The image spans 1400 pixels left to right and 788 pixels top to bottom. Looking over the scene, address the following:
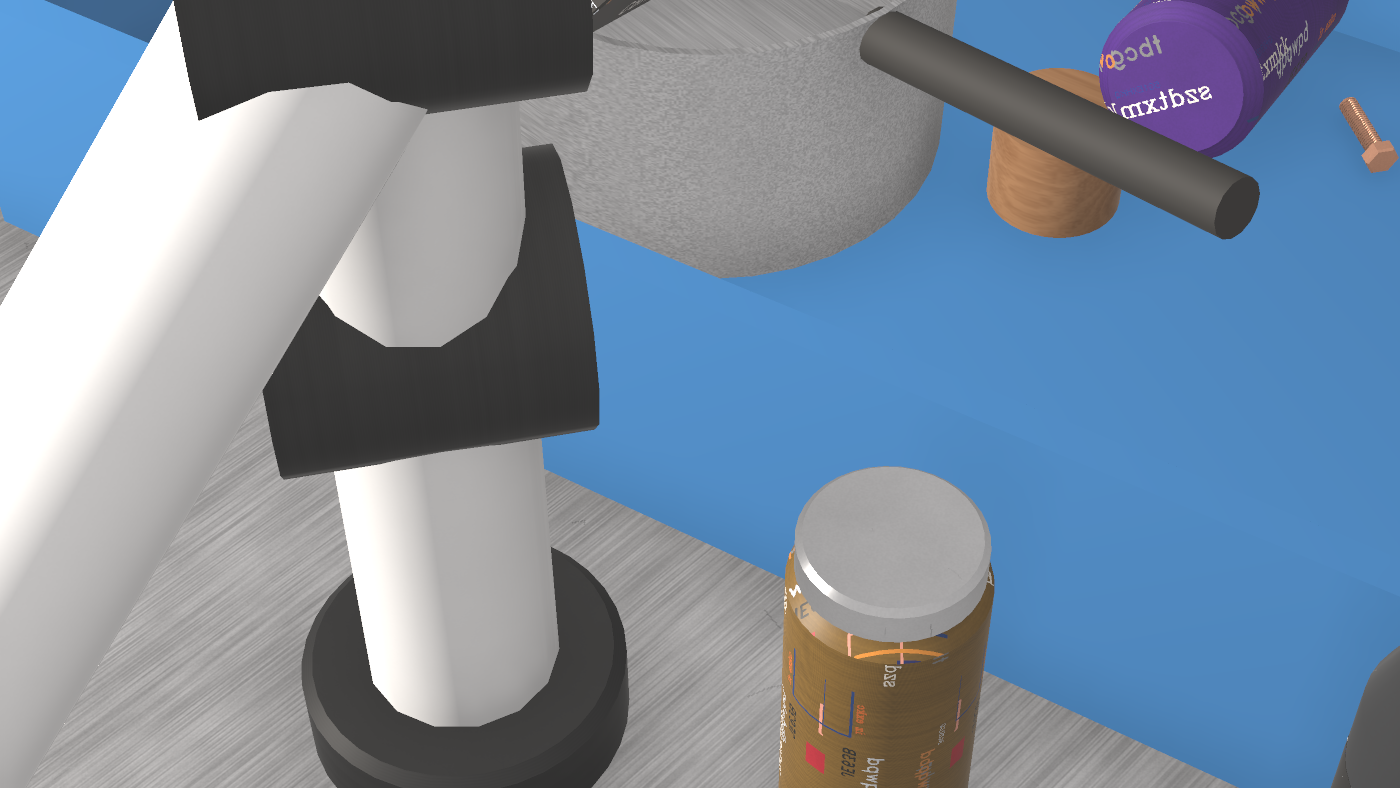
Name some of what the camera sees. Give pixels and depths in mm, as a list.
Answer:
- bolt [1368, 137]: 972 mm

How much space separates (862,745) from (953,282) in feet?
0.918

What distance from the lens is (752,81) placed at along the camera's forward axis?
856 millimetres

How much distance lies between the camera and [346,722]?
0.750m

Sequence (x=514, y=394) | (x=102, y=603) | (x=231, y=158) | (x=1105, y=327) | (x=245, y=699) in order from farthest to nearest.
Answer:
(x=1105, y=327)
(x=245, y=699)
(x=514, y=394)
(x=102, y=603)
(x=231, y=158)

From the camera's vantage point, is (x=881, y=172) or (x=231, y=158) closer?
(x=231, y=158)

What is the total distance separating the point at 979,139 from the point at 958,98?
158 millimetres

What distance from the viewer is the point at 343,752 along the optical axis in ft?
2.447

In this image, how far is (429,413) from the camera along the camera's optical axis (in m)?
0.626

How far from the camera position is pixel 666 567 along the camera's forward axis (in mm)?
836

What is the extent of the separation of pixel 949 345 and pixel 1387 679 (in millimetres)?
314

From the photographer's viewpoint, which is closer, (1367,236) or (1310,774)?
(1310,774)

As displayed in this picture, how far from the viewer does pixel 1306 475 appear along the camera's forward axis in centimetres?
86.0

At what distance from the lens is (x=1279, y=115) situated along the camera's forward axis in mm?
996

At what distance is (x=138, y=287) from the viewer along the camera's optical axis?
522mm

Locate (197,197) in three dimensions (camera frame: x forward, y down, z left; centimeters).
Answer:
(51.7, -4.3, 11.0)

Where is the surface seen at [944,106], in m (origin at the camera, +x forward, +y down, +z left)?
(1.001, -0.122, -0.104)

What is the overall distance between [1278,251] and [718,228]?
225 mm
